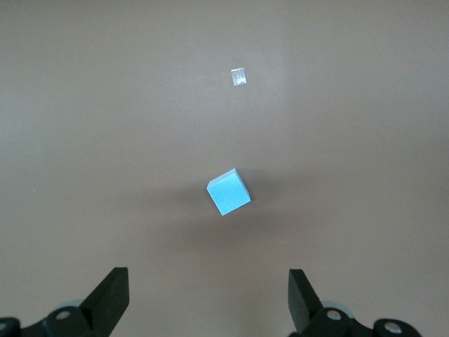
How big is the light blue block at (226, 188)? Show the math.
True size ~ 6.7 cm
Edge pixels: (220, 176), (237, 208)
Size in pixels = sqrt((237 - 220)**2 + (208 - 176)**2) = 36 px
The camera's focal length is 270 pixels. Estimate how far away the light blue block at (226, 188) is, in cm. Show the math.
Depth = focal length * true size / size in pixels = 270 * 6.7 / 36 = 50.2 cm
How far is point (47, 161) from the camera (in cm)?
54.6
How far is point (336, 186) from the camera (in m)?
0.550
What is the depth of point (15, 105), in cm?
52.6
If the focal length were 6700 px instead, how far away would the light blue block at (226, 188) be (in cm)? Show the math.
Depth = focal length * true size / size in pixels = 6700 * 6.7 / 36 = 1246.9 cm
